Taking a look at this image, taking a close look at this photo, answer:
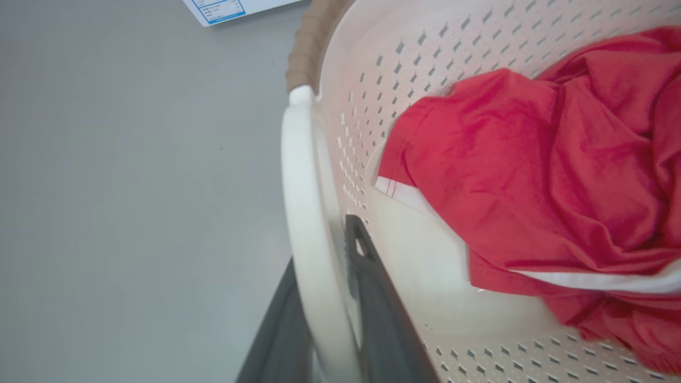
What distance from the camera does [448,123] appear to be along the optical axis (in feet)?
0.624

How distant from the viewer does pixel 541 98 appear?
180 millimetres
